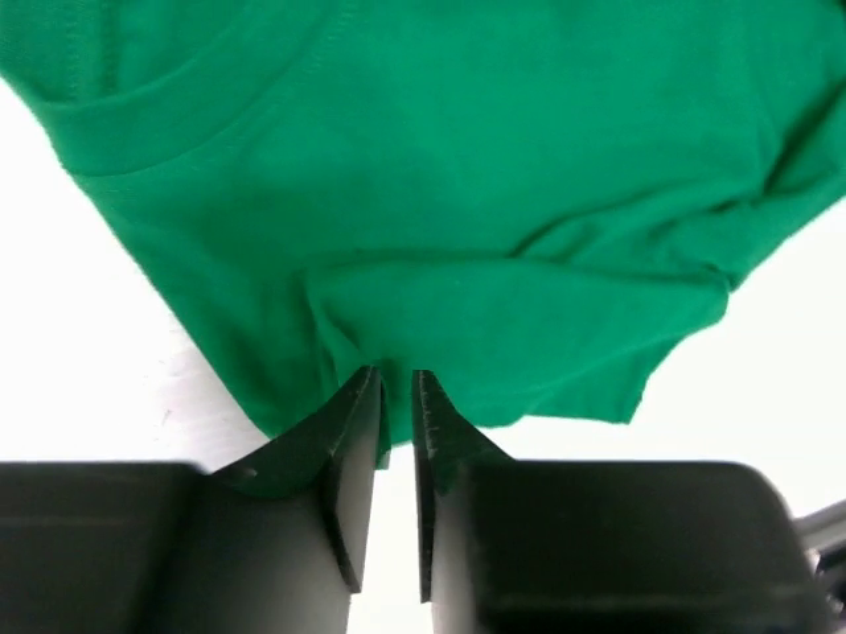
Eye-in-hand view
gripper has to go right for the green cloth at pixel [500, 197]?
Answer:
Yes
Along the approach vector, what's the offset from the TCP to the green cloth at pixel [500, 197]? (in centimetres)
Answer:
Roughly 6.2cm
